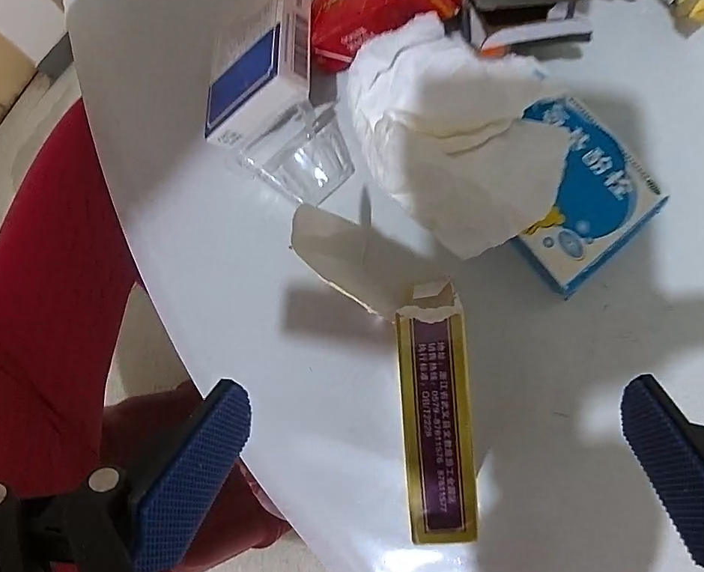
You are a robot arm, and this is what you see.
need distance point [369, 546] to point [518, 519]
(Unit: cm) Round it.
About 6cm.

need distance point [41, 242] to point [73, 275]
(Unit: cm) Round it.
About 5cm.

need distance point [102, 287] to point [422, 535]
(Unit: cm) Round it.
About 44cm.

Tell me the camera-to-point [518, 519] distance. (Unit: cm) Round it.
About 16cm.

